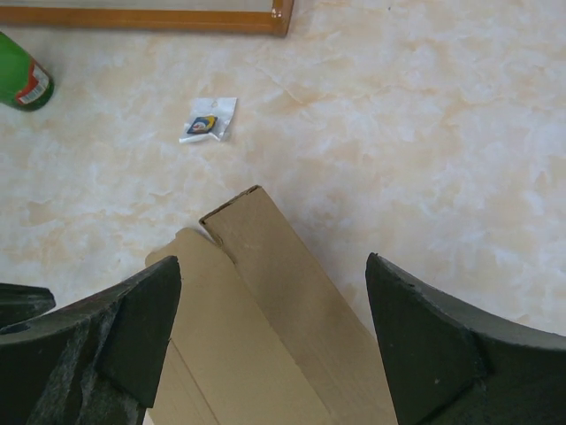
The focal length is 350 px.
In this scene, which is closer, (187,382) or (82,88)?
(187,382)

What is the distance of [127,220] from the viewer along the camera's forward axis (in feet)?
1.212

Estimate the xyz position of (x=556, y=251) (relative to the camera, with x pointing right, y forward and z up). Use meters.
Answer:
(0.238, 0.297, -0.031)

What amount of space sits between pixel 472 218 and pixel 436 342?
0.269m

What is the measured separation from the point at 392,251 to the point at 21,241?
0.399 metres

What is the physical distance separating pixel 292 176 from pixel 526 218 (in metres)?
0.218

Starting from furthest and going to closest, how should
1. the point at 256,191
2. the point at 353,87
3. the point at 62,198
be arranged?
the point at 62,198
the point at 353,87
the point at 256,191

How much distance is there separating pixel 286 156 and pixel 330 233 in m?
0.092

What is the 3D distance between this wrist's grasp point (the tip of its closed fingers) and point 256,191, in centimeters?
11.5

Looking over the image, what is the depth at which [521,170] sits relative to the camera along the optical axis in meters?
0.318

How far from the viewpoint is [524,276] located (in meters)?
0.297

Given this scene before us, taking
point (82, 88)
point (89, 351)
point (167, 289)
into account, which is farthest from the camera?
point (82, 88)

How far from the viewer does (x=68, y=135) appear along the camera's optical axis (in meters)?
0.408

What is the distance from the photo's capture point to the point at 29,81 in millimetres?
393

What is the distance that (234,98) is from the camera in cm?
38.1

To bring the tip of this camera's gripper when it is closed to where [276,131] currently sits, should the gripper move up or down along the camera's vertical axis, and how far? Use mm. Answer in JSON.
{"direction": "up", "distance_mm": 109}

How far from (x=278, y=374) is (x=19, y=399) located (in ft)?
0.912

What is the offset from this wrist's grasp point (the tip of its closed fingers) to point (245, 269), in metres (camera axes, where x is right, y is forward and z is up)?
(-0.022, 0.086, -0.017)

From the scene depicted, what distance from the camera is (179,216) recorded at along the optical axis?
0.361 metres

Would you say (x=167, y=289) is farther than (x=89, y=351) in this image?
Yes

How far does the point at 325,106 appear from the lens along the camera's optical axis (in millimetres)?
364

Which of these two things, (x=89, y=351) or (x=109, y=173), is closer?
(x=89, y=351)

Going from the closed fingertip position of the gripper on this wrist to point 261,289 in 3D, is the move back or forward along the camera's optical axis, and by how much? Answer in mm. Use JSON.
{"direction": "forward", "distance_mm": 82}

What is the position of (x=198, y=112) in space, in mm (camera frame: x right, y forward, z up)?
(-94, 385, 115)

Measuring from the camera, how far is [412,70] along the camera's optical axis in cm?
35.8

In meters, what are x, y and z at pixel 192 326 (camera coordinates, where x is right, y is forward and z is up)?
(-0.087, 0.330, -0.106)

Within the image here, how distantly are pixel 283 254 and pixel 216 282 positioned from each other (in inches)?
4.85
